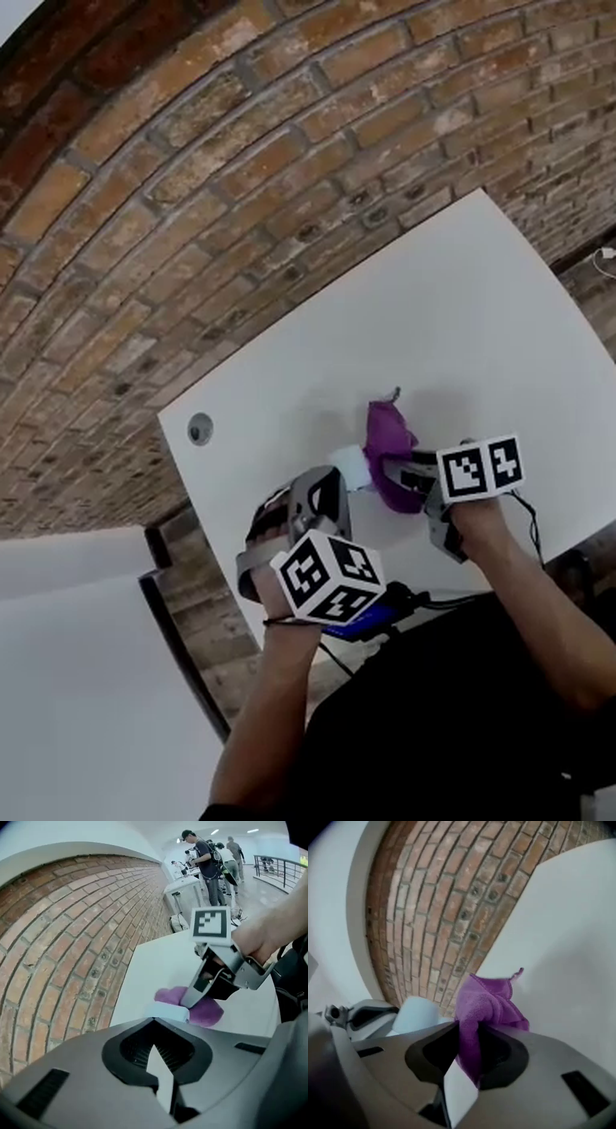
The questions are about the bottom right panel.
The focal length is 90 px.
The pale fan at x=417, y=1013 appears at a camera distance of 11 cm.
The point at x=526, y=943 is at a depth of 18 cm.
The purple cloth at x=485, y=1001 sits 10 cm from the camera.
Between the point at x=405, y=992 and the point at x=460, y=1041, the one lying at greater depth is the point at x=405, y=992.
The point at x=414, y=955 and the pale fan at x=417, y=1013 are 42 cm apart.
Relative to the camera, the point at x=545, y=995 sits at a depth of 10 cm.
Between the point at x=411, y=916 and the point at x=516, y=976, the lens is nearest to the point at x=516, y=976.
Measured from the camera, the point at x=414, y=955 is 45 cm away.
